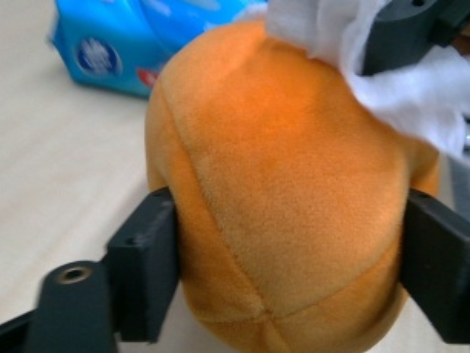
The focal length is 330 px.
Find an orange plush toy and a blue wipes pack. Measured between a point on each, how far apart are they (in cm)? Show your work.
Orange plush toy: pixel (289, 172), depth ≈ 7.7 cm
Blue wipes pack: pixel (117, 37), depth ≈ 23.4 cm
Difference in the image plane ≈ 14.6 cm
Depth difference = 23.4 - 7.7 = 15.7 cm
Total distance = sqrt(difference in the image plane^2 + depth difference^2) = sqrt(14.6^2 + 15.7^2) = 21.4 cm
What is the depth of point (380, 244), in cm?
8.0
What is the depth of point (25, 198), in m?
0.19
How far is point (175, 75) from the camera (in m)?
0.09
